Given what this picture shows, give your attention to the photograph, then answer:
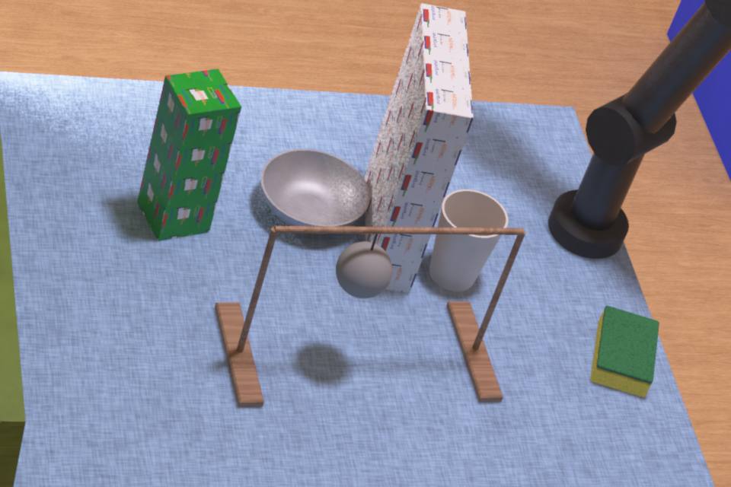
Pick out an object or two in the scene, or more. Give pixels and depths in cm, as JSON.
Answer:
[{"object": "box", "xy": [420, 138], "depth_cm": 242.6}]

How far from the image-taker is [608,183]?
267.0cm

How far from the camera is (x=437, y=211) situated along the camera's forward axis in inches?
98.73

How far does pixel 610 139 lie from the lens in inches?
102.93

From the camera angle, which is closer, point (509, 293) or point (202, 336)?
point (202, 336)

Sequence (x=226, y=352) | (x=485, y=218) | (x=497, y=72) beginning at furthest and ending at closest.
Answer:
(x=497, y=72), (x=485, y=218), (x=226, y=352)

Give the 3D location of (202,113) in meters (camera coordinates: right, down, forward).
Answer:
(-0.194, -0.154, 2.432)

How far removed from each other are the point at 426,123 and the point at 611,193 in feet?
1.239

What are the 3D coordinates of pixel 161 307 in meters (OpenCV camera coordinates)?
(-0.249, 0.077, 2.489)

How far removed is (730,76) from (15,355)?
9.146 feet

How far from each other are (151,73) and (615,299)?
62.28 inches

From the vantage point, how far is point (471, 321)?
258.1cm

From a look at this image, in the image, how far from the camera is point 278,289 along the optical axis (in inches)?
100.69

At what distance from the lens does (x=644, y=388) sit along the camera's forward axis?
8.404ft

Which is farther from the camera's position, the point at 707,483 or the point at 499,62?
the point at 499,62

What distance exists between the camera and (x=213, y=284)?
2.536 metres

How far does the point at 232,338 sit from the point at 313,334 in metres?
0.110

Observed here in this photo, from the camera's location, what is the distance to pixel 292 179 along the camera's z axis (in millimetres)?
2692
